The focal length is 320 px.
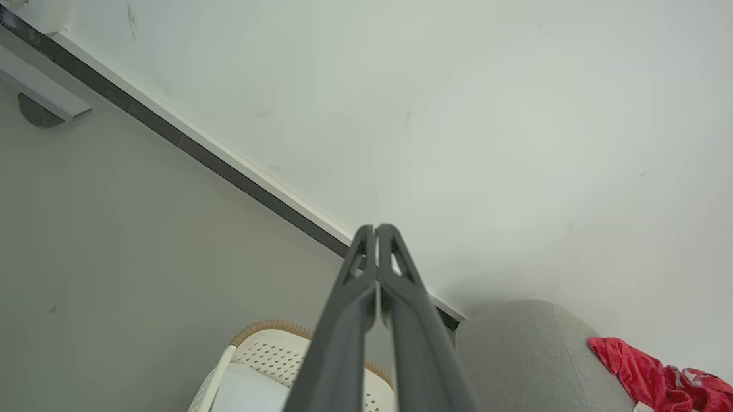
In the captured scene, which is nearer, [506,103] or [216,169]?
[506,103]

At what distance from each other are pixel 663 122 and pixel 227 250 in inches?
32.59

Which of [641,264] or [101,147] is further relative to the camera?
[641,264]

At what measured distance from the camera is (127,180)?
56.7 centimetres

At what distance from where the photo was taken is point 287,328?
425mm

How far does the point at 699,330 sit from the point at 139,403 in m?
1.282

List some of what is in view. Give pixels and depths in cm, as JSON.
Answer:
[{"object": "clothing", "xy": [678, 392], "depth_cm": 49.8}]

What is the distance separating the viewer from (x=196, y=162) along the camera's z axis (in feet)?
2.269

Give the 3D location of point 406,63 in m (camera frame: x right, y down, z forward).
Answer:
(0.067, -0.241, 0.543)

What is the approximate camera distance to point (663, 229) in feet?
2.175

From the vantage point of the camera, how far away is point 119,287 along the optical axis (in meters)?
0.461

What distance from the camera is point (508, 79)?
539mm

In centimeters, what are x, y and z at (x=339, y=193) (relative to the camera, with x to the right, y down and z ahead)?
(-5.9, -2.8, 70.8)

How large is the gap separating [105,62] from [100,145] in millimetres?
164

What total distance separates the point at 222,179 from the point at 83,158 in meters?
0.242

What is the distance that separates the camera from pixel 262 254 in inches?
26.23

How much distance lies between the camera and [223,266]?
593mm

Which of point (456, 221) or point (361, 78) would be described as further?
point (456, 221)
